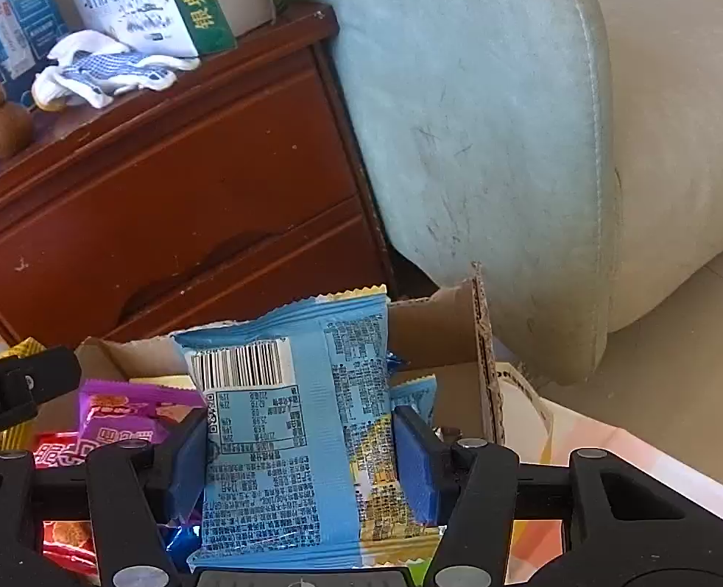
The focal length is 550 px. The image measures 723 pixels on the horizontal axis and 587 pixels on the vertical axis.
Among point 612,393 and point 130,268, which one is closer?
point 130,268

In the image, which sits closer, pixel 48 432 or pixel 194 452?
pixel 194 452

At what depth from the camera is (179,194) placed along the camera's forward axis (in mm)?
522

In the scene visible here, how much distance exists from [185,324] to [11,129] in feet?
0.94

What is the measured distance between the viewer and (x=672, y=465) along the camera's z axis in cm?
25.6

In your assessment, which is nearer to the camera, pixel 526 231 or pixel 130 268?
pixel 526 231

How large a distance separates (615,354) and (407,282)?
0.991ft

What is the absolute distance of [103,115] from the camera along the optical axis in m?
0.43

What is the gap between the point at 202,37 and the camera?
44.5 centimetres

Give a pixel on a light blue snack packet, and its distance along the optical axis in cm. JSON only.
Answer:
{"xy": [296, 424], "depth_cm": 13.0}

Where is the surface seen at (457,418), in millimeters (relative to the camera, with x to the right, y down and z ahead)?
(57, 73, 313)

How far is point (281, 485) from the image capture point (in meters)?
0.12

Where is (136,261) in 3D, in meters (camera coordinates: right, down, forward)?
(-0.232, -0.033, 0.535)

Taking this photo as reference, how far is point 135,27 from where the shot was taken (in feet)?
1.71

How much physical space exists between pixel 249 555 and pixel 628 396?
2.099ft

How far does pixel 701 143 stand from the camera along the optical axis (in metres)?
0.43

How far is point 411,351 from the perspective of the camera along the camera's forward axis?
34.2cm

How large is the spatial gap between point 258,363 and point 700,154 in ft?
1.56
